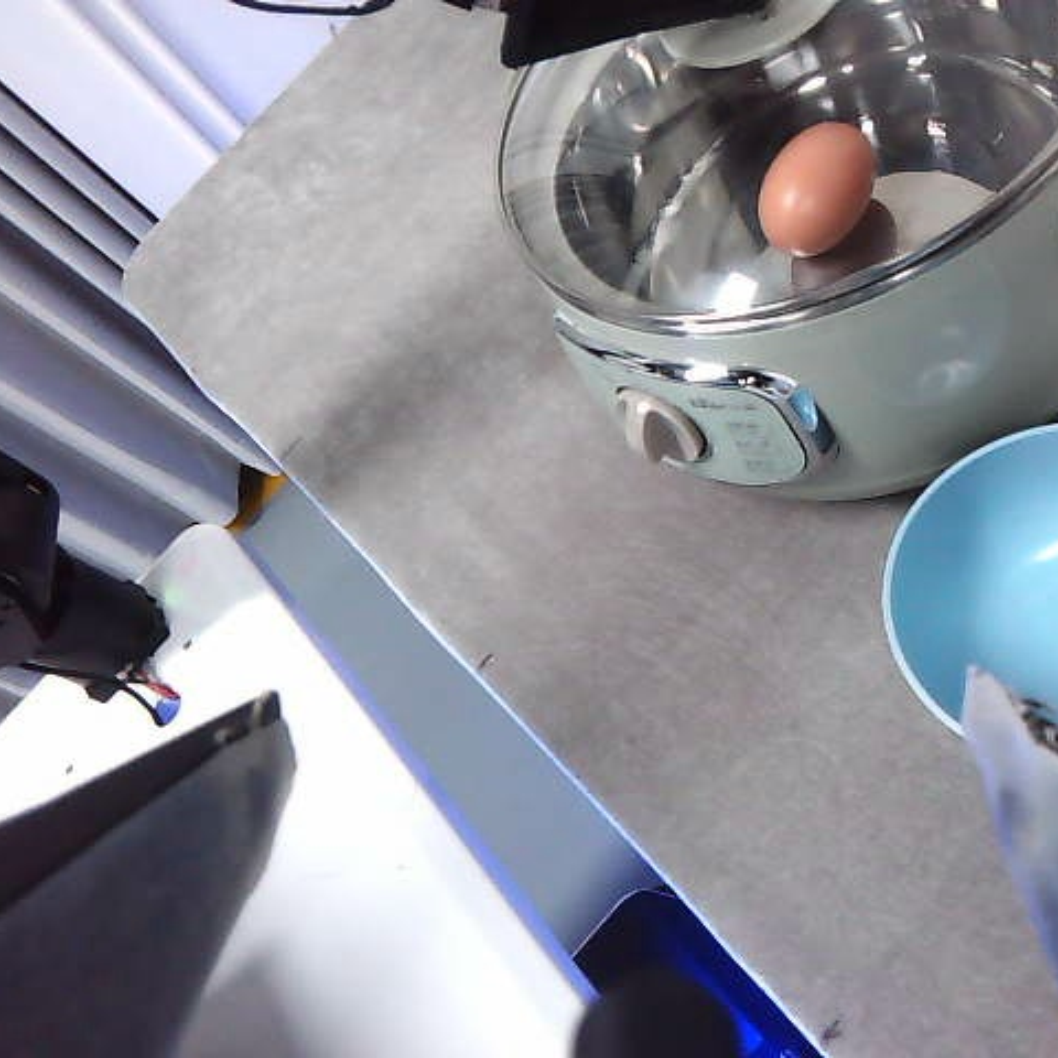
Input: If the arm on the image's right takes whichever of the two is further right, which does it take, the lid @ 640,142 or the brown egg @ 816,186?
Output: The brown egg
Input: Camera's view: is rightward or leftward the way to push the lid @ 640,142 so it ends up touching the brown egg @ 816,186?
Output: Rightward
